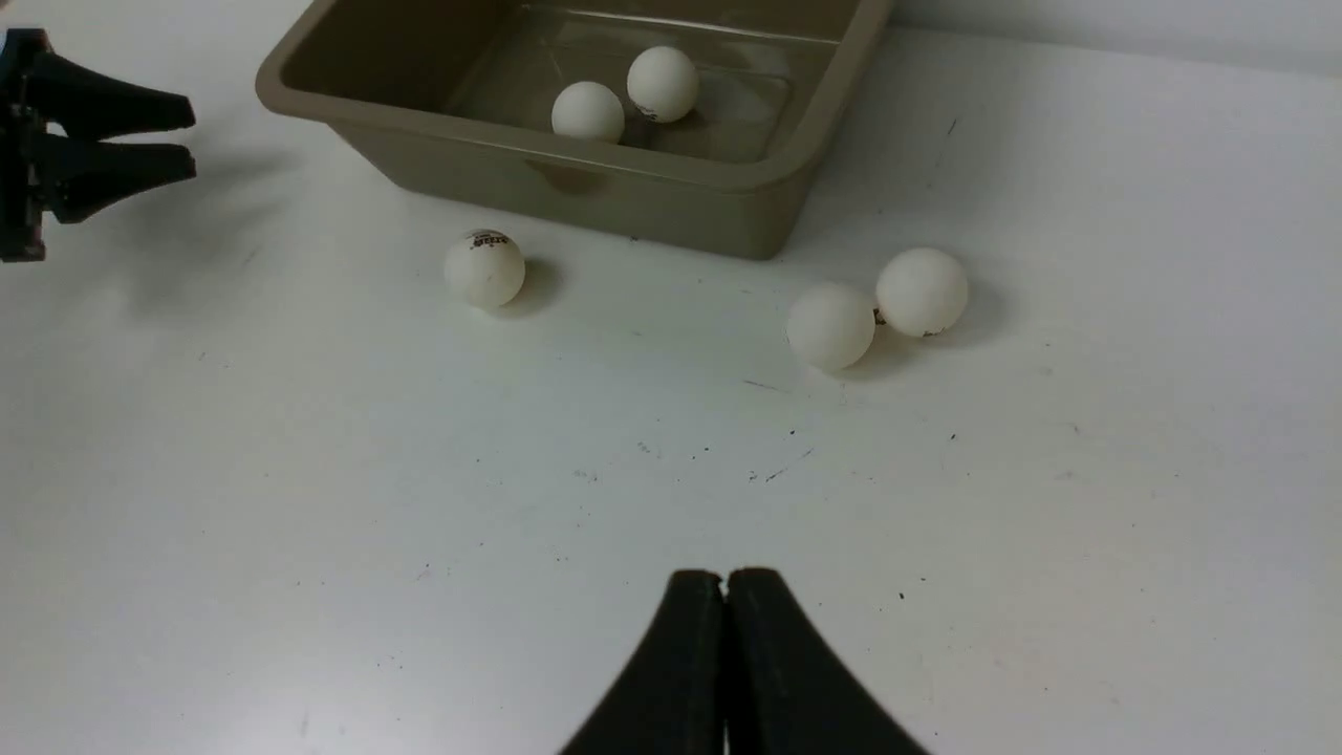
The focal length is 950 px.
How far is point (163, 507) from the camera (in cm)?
47.7
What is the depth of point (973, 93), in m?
0.52
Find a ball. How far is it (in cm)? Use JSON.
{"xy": [920, 284], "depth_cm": 41.8}
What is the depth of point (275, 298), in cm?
54.0
